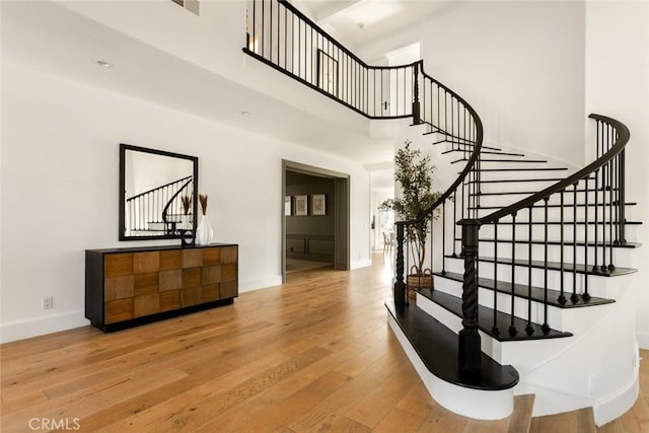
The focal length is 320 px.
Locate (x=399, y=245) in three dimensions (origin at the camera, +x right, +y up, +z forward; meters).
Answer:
(0.88, -0.35, 3.73)

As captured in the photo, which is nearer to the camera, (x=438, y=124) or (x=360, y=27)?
(x=438, y=124)

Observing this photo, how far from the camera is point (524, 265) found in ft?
8.37

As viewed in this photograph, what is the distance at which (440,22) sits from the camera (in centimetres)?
630

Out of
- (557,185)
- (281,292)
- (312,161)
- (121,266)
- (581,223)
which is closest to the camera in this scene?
(557,185)

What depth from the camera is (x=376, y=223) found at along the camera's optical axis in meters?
13.9

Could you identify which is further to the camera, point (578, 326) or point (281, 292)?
point (281, 292)

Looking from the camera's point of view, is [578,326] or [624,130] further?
[624,130]

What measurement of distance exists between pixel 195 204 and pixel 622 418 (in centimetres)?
468

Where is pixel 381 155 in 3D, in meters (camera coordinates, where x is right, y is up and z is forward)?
(1.24, 1.32, 6.84)

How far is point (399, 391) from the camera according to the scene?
2.08 metres

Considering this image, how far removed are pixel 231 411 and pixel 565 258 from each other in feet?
9.05

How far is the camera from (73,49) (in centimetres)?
268

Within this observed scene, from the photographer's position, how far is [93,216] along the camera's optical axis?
348 centimetres

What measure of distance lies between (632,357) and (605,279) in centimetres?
73

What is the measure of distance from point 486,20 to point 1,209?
7.51 metres

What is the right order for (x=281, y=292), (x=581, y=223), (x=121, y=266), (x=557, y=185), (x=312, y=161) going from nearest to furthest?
(x=557, y=185), (x=581, y=223), (x=121, y=266), (x=281, y=292), (x=312, y=161)

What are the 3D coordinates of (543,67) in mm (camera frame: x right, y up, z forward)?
(3646, 2487, 5270)

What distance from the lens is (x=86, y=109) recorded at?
3402mm

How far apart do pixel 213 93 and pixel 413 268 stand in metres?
3.61

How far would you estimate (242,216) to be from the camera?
506 centimetres

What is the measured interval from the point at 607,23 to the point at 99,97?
225 inches

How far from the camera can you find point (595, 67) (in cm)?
357
